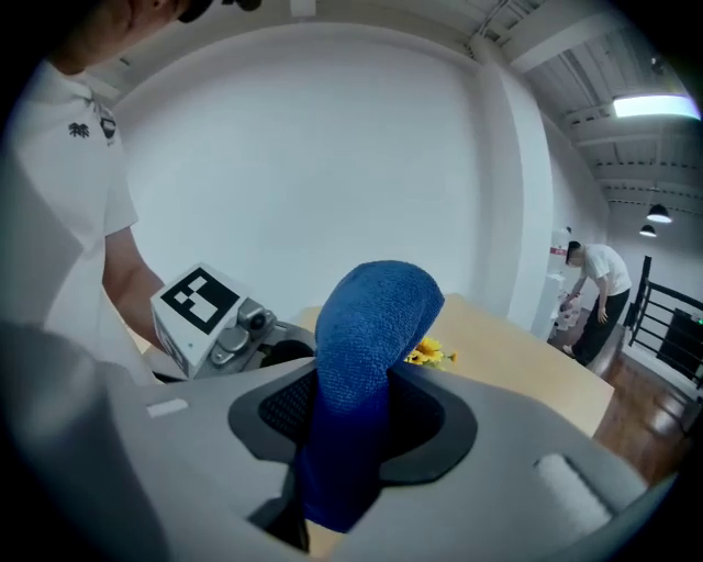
**Question:** Estimate the extra distance from the camera to the spot at pixel <458, 229> compared with the spot at pixel <311, 232>. Answer in mm. Tell me briefly.
**Answer:** 125 millimeters, approximately.

**Question:** distance camera the spot at pixel <315, 187>
Answer in mm. Answer in a sentence.
**Answer:** I'd estimate 764 millimeters.

**Question:** camera to the spot at pixel <462, 183> longer than camera to the spot at pixel <416, 128>? Reply YES or NO.
**Answer:** YES.

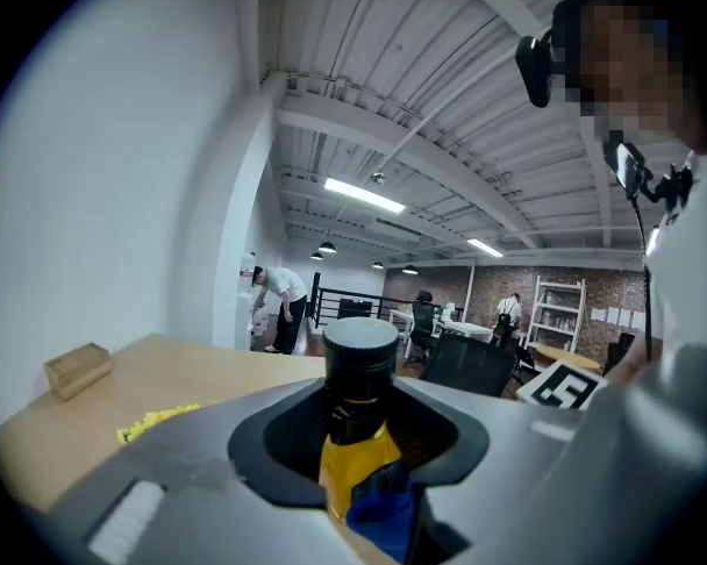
**Question:** Estimate the extra distance from the camera to the spot at pixel <301, 263> compared with the spot at pixel <391, 228>. Answer in mm. Tell me briefly.
**Answer:** 598 millimeters, approximately.

**Question:** distance camera the spot at pixel <307, 127>
Answer in mm. Answer in a sentence.
**Answer:** I'd estimate 1389 millimeters.

**Question:** camera to the spot at pixel <254, 258> longer than camera to the spot at pixel <404, 221>? Reply YES or NO.
**Answer:** NO.

